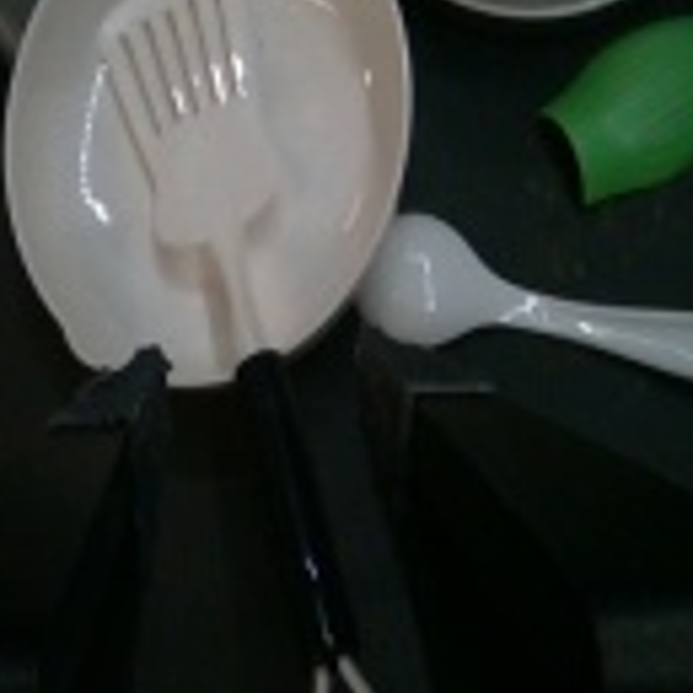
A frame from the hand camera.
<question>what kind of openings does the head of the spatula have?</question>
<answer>it has several long, narrow slots running side by side.</answer>
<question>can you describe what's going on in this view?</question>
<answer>a pale slotted spatula with a dark handle is resting in a cream-coloured pan or bowl on a dark surface. a white spoon lies to the right, with a green object above it near the edge. dark gripper parts show along the bottom, and the lighting is pretty dim.</answer>
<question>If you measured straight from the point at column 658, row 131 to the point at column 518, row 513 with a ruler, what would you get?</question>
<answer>183 millimetres</answer>
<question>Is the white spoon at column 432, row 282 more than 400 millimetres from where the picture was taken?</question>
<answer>no</answer>
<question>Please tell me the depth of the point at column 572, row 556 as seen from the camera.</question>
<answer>It's roughly 85 millimetres from the lens.</answer>
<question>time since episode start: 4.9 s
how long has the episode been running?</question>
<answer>it's been running for 4.9 seconds.</answer>
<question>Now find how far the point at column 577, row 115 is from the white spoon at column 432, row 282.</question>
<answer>Roughly 56 millimetres.</answer>
